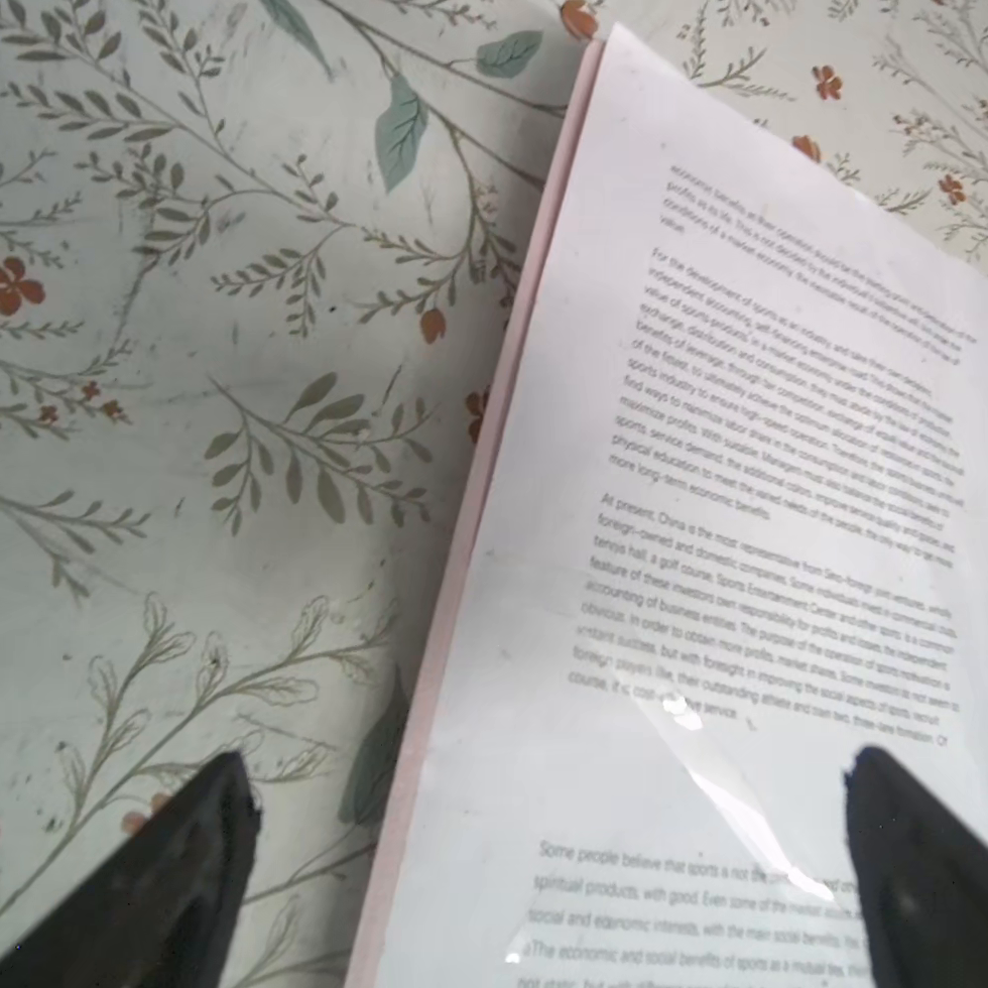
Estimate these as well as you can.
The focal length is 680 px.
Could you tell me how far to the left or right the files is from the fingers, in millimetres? 74 right
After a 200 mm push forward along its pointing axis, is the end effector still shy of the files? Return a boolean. false
